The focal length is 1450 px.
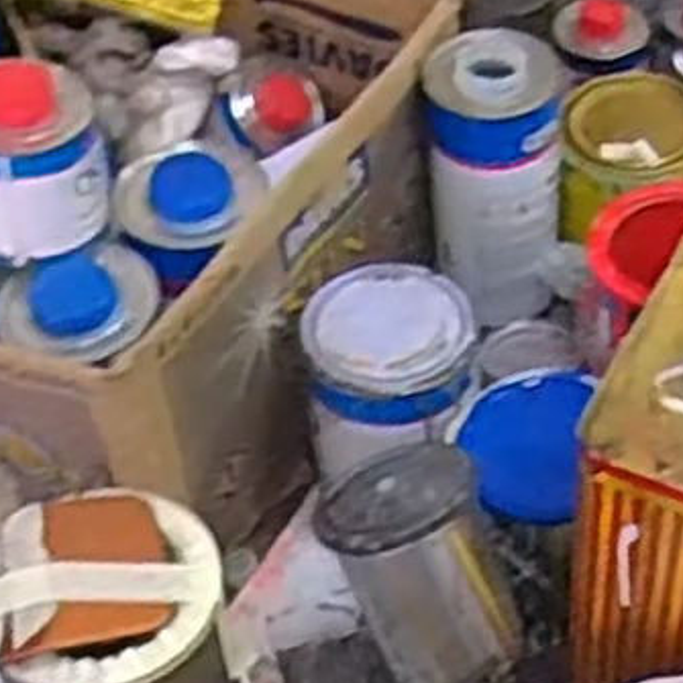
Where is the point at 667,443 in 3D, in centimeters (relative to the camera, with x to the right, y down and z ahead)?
(14.1, 4.4, 61.8)

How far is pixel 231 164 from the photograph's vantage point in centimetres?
84.2

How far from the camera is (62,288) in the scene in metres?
0.783

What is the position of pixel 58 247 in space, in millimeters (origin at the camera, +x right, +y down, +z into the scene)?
(-146, -48, 776)

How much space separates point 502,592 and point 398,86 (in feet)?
1.058

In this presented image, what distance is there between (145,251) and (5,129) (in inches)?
4.05

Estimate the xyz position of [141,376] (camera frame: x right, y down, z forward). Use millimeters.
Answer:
(-100, 18, 745)

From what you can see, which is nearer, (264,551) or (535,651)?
(535,651)

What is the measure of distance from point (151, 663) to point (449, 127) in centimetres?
44.0

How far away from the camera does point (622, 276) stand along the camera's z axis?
87.3 centimetres

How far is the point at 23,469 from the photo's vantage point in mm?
844

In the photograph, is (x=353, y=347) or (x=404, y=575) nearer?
(x=404, y=575)

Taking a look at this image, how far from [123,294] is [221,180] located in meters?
0.098

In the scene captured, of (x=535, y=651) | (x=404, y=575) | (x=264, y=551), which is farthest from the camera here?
(x=264, y=551)

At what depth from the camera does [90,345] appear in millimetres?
756

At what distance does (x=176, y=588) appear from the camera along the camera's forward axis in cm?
60.4

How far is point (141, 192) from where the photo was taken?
0.821 meters

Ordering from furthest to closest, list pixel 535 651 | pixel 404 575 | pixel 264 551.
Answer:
pixel 264 551, pixel 535 651, pixel 404 575

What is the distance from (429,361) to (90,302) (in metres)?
0.193

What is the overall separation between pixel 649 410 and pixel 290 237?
11.21 inches

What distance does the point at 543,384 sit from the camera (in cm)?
83.5

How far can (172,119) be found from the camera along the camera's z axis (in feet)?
3.297

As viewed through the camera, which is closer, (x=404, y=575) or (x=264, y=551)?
(x=404, y=575)
